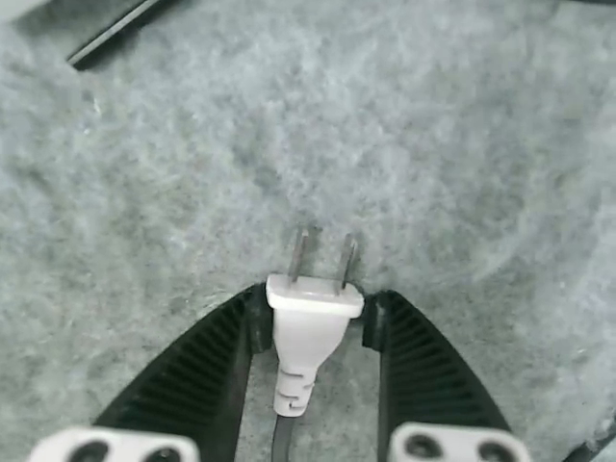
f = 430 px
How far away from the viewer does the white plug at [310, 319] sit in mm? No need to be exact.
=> The camera depth at the white plug at [310, 319] is 111 millimetres.
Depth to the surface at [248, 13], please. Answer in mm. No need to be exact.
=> The distance from the camera to the surface at [248, 13] comes out to 93 millimetres.
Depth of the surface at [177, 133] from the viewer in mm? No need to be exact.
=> The surface at [177, 133] sits 101 millimetres from the camera.
